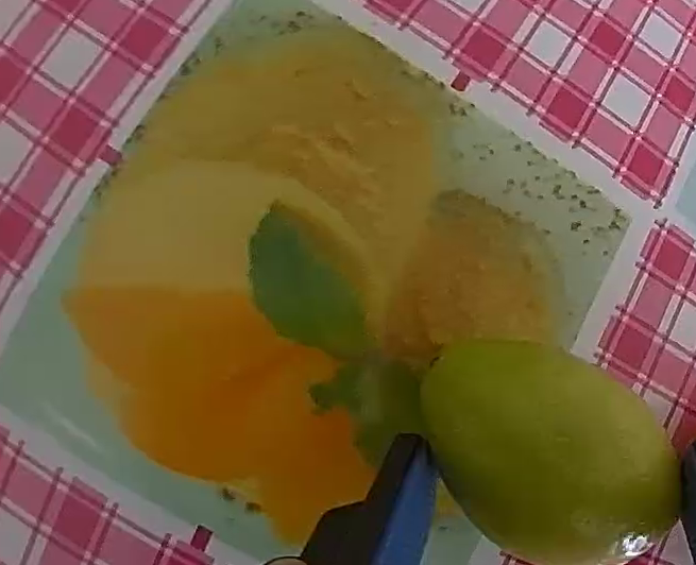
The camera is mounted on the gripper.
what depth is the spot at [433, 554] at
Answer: Roughly 13.4 cm.
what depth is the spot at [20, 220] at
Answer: Roughly 13.2 cm.
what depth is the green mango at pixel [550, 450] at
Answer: Roughly 9.9 cm.
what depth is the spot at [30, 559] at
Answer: Roughly 12.2 cm.
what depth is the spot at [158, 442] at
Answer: Roughly 13.0 cm.
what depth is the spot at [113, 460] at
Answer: Roughly 12.8 cm.
